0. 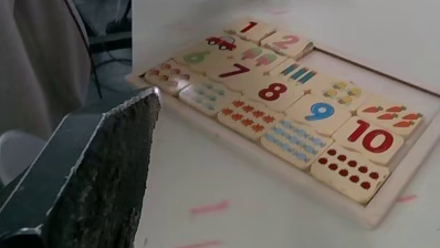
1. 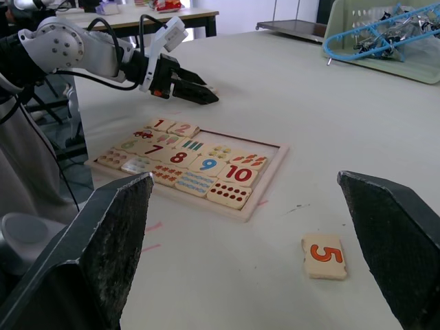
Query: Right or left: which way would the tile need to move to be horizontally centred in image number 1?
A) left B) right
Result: A
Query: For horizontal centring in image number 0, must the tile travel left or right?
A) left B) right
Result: A
